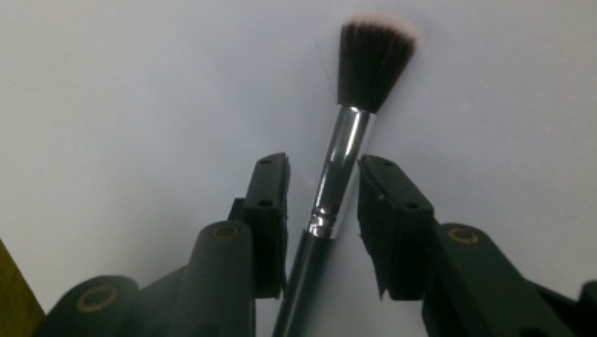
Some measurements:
From the lens, the makeup brush seen at (x=353, y=129) is about 10.3cm away.
Relative to the camera, pixel (x=211, y=62) sits at a depth of 13.4cm.
Along the optical axis, pixel (x=111, y=196) is offset behind pixel (x=356, y=224) by 2.7cm.
From the look of it, the tabletop seen at (x=123, y=77) is 14.4cm from the camera.
In this image, the depth of pixel (x=83, y=250) is roughly 15.8cm.
